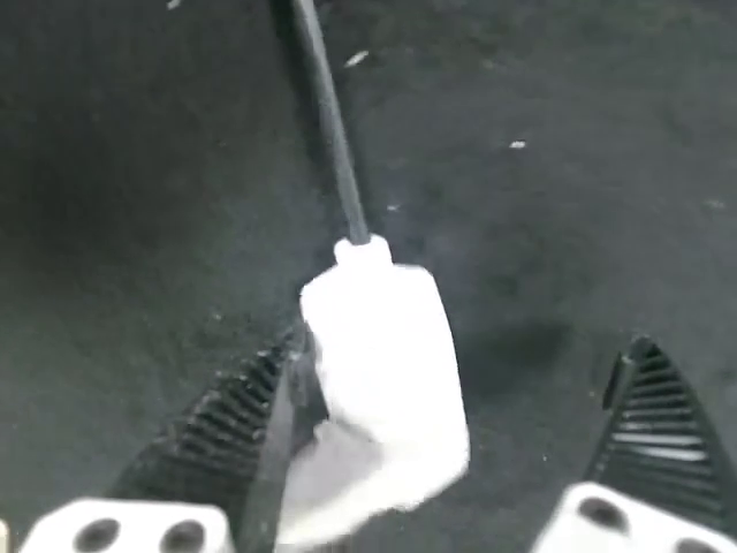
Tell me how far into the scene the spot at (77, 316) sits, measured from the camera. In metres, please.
0.128 metres.
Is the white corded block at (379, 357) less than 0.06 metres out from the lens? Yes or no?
No.
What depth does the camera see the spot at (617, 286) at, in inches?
4.9 inches.
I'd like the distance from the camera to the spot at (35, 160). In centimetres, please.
11.0 centimetres.
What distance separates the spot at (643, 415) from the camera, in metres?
0.092 metres.
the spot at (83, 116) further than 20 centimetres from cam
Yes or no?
No.
